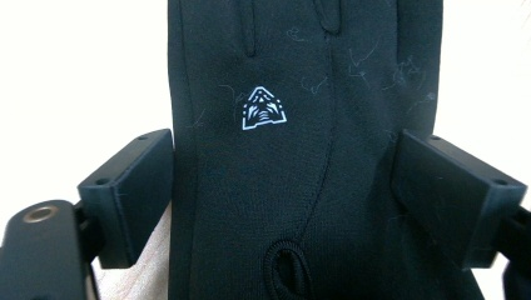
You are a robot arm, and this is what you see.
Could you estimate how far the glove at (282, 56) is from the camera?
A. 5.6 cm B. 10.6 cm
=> B
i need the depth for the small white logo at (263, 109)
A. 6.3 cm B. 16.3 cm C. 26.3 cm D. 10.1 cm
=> D
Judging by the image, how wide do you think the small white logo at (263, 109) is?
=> 1.4 cm
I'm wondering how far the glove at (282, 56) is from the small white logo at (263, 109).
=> 2.3 cm
